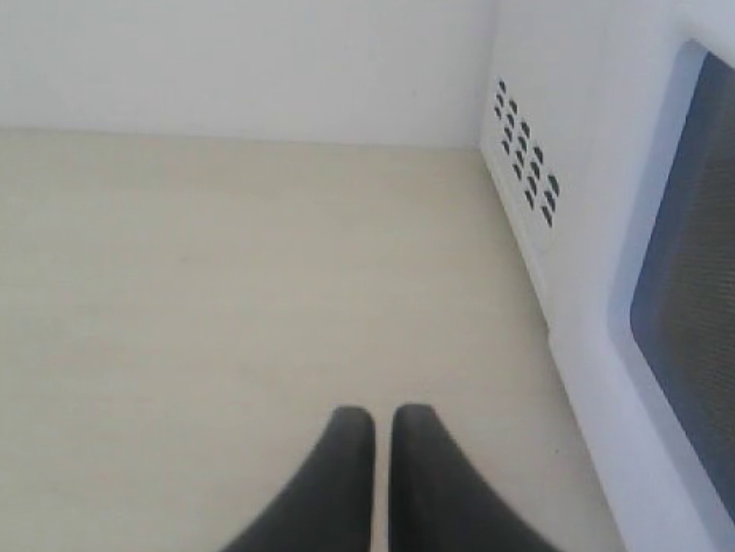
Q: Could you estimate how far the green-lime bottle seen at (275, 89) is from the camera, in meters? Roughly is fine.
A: Green-lime bottle not visible.
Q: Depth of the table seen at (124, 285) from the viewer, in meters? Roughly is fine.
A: 0.50 metres.
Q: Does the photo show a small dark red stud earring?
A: No.
